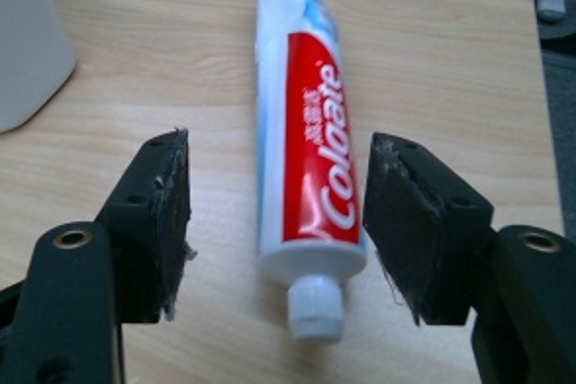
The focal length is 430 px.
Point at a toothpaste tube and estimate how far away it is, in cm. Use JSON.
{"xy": [312, 249], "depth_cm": 13.2}
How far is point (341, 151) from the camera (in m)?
0.15
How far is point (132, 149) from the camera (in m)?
0.20
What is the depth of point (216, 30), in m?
0.26
